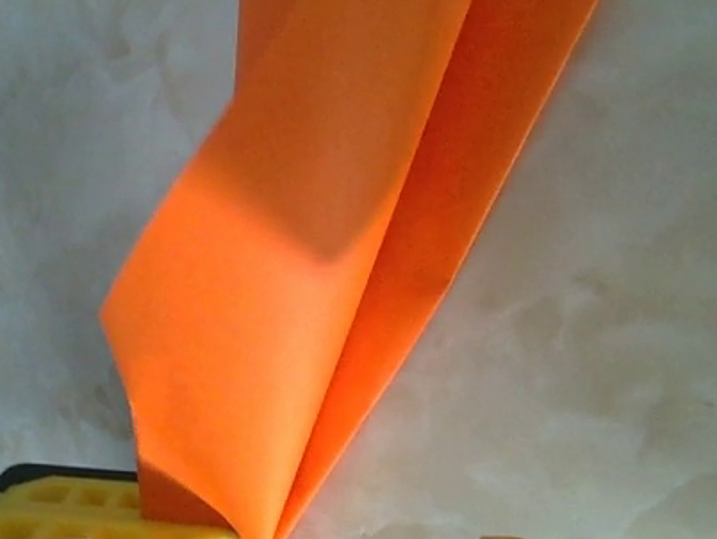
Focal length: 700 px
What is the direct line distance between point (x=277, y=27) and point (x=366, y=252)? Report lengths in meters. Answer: 0.057m
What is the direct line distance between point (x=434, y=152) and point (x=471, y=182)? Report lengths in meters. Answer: 0.008m
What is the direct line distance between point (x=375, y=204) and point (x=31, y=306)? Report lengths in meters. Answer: 0.202m
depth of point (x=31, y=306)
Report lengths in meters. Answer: 0.264m
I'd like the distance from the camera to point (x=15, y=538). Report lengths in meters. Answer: 0.149m
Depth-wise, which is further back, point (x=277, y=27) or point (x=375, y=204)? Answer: Point (x=277, y=27)
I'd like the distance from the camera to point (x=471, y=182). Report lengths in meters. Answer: 0.120m
